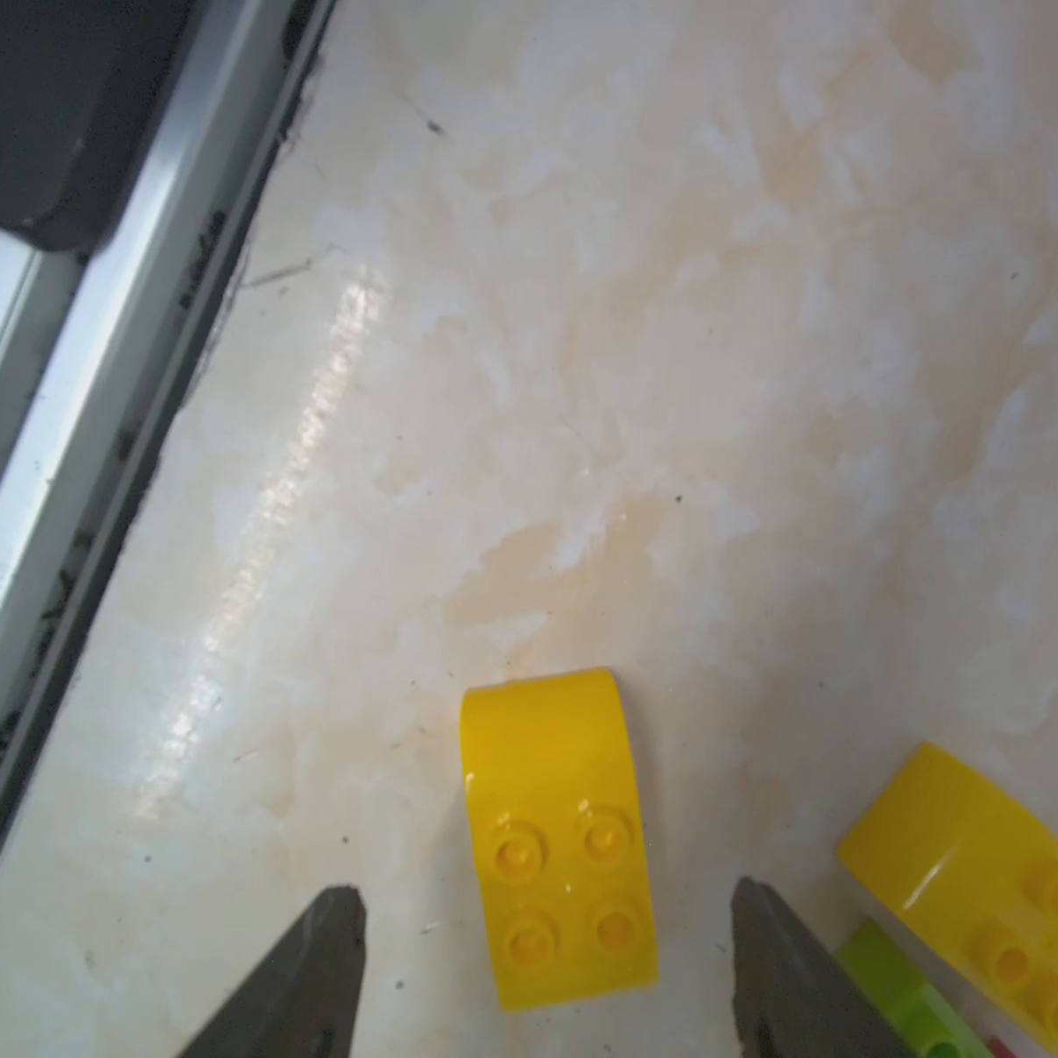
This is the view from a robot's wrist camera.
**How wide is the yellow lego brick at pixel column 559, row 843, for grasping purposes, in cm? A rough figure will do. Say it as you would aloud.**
three centimetres

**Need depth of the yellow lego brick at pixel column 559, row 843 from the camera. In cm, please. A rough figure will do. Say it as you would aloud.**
eleven centimetres

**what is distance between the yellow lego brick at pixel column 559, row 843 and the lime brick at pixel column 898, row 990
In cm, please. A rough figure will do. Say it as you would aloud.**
eight centimetres

